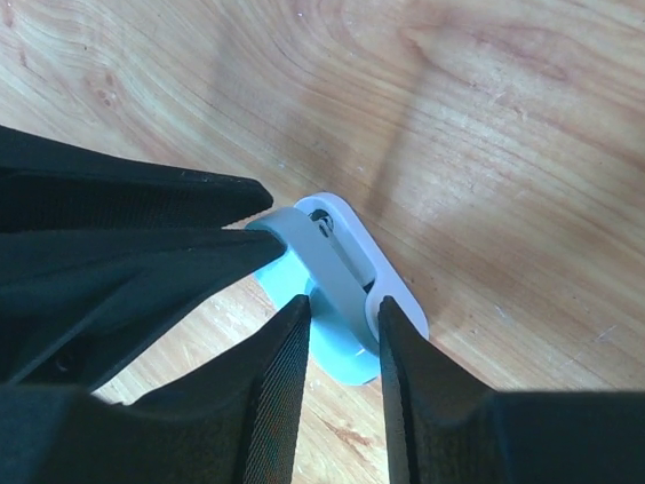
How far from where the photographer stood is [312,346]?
155 millimetres

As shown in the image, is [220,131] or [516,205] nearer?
[516,205]

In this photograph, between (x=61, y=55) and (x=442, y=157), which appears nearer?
(x=442, y=157)

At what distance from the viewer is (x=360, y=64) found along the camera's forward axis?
0.505 feet

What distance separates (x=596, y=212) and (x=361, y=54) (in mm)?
84

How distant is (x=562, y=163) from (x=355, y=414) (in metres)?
0.13

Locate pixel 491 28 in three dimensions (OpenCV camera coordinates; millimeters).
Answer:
(45, -57, 127)

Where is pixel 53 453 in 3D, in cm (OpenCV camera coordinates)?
(-1.8, 1.4, 3.4)

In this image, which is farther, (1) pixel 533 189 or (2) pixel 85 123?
(2) pixel 85 123

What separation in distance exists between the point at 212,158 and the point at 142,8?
68mm

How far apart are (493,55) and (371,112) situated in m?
0.04

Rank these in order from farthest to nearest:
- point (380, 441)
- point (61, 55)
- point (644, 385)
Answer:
1. point (61, 55)
2. point (380, 441)
3. point (644, 385)

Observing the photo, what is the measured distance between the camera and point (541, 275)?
138 millimetres

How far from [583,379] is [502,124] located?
78mm

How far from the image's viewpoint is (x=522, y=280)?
0.14 metres

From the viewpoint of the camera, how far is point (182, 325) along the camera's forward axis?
0.26 meters

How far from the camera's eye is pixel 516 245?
0.14 m

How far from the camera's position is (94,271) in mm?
121

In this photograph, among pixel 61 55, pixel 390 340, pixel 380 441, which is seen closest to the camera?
pixel 390 340

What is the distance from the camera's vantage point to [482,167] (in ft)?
0.46

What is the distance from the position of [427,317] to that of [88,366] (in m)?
0.11

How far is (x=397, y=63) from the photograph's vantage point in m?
0.15

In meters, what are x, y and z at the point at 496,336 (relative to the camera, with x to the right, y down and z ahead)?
(0.056, 0.030, 0.153)
